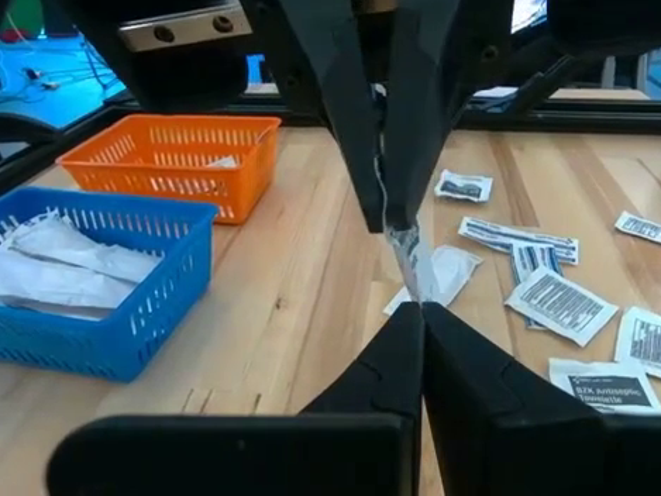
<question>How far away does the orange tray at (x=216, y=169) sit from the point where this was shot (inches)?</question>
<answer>~13.8 in.</answer>
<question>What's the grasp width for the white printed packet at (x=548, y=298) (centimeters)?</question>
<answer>~5.6 cm.</answer>
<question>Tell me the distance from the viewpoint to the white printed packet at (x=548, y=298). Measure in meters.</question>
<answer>~0.304 m.</answer>
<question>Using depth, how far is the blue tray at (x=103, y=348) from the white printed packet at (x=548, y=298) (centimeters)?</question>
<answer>~26.3 cm.</answer>
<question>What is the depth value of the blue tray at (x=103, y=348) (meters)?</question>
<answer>~0.227 m.</answer>
